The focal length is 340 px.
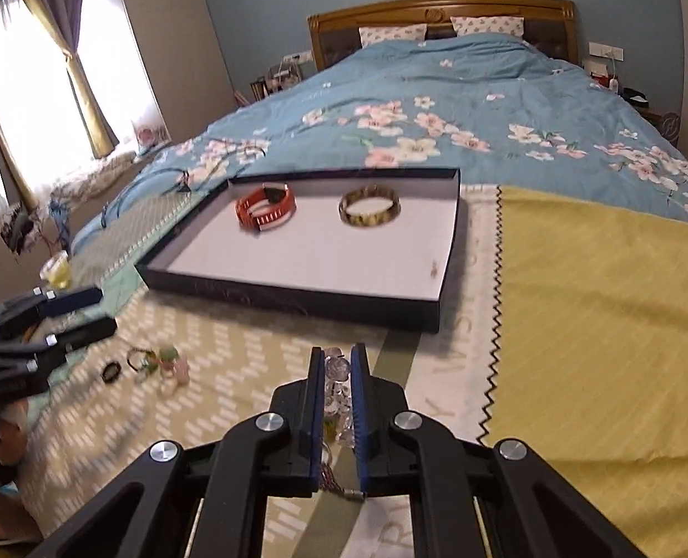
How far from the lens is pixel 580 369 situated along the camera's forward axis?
16.7 centimetres

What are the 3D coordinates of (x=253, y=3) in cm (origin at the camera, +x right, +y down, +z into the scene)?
(-70.2, -218.1, 197.1)

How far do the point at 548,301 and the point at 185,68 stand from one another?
289.2 centimetres

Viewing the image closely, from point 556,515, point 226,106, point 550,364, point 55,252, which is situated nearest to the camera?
point 556,515

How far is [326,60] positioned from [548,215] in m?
2.349

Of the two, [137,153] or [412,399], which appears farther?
[137,153]

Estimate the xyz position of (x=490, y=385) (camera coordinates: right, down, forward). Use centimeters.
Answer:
(8.5, 6.2, 17.8)

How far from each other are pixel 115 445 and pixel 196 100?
2.826 m

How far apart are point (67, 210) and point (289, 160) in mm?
1875

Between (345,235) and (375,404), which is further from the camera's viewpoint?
(345,235)

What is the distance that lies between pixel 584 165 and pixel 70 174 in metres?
2.770

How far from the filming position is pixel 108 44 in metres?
1.645

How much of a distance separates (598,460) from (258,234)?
0.350 meters

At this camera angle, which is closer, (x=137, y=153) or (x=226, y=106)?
(x=137, y=153)

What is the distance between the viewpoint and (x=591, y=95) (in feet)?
2.744

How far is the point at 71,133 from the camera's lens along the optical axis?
173.5 cm

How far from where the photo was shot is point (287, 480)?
0.063 metres

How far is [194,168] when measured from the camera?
908 millimetres

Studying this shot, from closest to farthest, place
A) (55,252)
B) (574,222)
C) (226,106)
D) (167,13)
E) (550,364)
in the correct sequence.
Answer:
1. (550,364)
2. (574,222)
3. (55,252)
4. (167,13)
5. (226,106)

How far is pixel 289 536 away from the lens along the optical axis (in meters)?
0.134

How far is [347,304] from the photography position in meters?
0.223

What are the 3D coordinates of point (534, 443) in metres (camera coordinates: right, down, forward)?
(0.100, 0.086, 0.143)

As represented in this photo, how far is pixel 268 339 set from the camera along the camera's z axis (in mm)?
241
